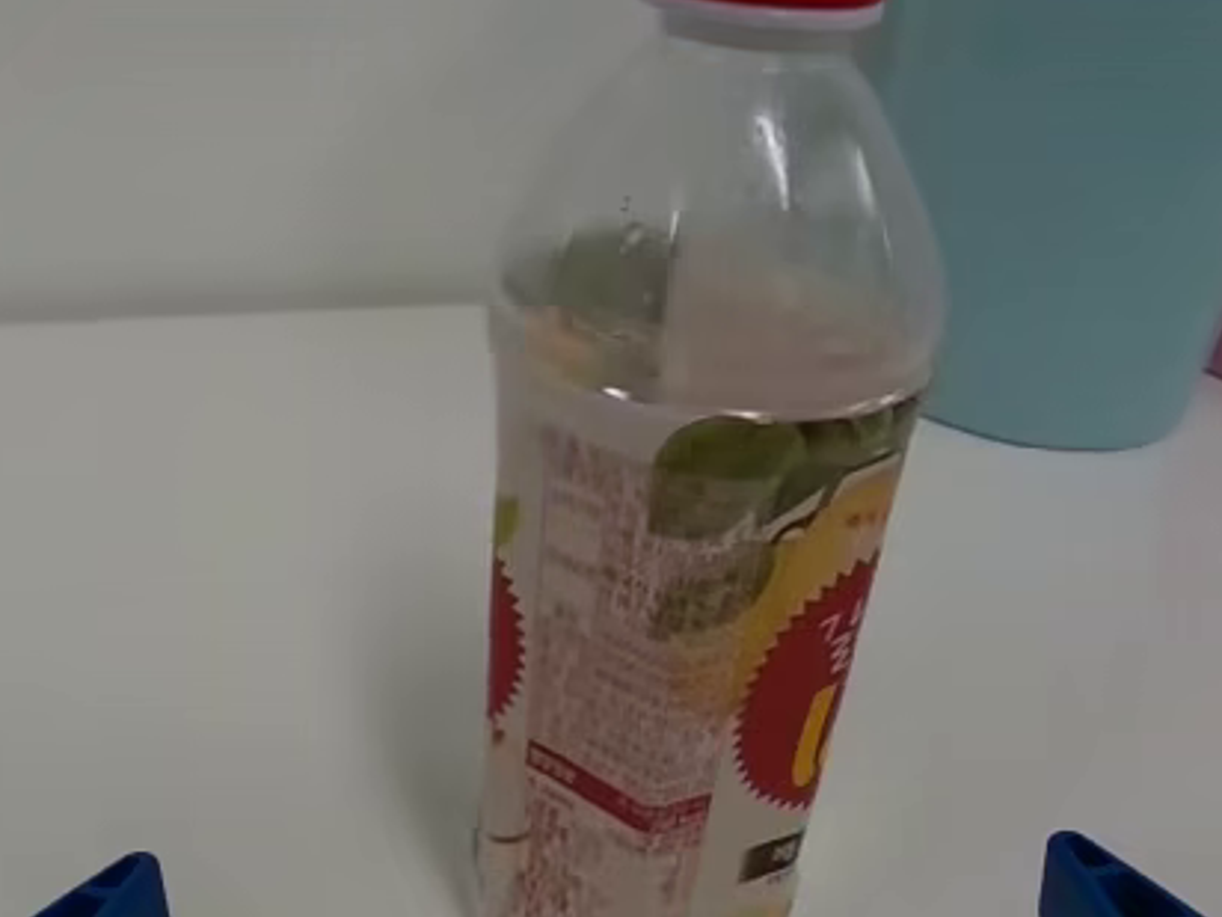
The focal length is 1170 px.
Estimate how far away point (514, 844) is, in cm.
22.1
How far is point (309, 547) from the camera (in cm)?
36.4
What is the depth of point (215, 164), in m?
0.466
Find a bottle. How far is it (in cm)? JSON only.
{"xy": [716, 342], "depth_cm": 15.2}
